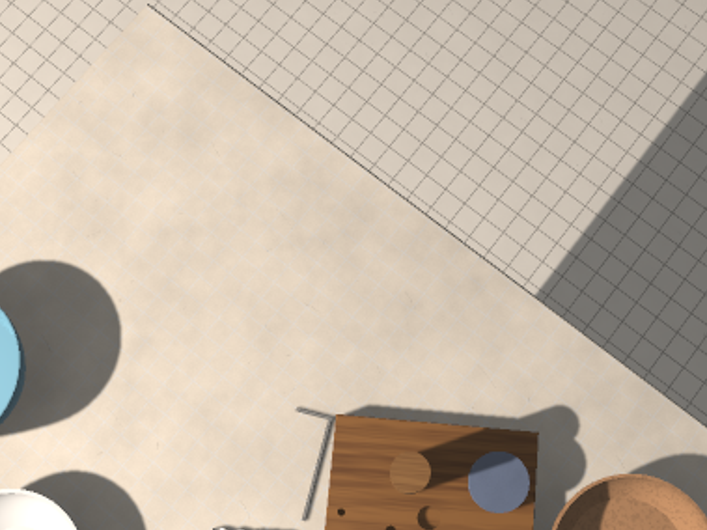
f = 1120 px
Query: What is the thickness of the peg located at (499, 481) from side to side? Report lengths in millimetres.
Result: 44 mm
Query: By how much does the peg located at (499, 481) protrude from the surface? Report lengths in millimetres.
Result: 15 mm
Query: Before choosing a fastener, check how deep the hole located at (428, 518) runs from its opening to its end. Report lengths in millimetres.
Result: 5 mm
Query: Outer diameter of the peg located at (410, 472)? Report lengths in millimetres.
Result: 28 mm
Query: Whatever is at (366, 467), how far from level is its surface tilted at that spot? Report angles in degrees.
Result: 0°
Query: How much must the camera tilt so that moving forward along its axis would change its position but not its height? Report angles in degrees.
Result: 77°
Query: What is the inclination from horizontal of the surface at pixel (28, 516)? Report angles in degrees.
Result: 31°
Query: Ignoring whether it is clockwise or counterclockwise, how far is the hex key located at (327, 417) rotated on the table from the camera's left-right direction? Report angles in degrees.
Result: 75°
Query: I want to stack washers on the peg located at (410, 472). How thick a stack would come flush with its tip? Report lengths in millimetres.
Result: 66 mm
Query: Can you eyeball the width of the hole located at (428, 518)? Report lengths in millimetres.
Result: 18 mm
